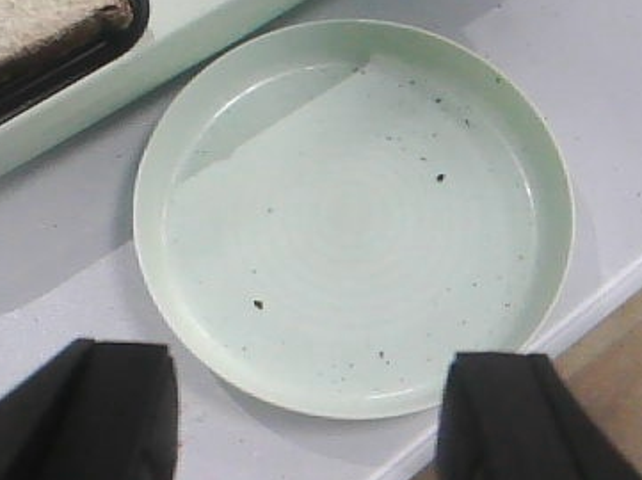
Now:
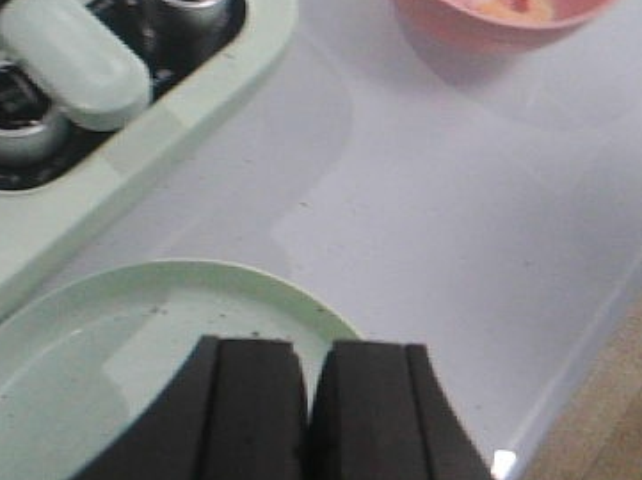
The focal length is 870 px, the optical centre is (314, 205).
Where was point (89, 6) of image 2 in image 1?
out of view
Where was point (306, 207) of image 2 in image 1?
[502, 9]
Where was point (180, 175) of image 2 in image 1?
out of view
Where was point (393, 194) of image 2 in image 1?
[588, 8]
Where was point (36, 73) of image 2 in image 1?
out of view
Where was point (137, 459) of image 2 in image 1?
on the gripper
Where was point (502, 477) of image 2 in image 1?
out of view
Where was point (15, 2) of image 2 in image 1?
out of view
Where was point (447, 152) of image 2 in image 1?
out of view
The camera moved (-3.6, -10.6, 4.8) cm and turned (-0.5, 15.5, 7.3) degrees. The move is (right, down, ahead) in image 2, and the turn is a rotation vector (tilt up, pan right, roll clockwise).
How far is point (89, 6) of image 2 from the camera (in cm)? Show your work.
Same point in image 1: out of view, so can't triangulate
Depth by eye ≈ 35.0 cm
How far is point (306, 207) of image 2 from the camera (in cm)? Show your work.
Same point in image 1: (502, 9)
Lens distortion: small
With the camera's turn undone = (502, 9) rotated by (0.5, -15.5, -7.3) degrees = (238, -3)
Shift in y = -3 - 207 = -210 px
Pixels from centre = -3 - 205 = -208 px
Depth = (focal length * move down - pixels from centre * move ahead) / shift = (870 * (-10.6) - (-208) * 4.8) / (-210) = (-9222 - (-998.4)) / (-210) = -8223.6 / (-210) = 39.2 cm
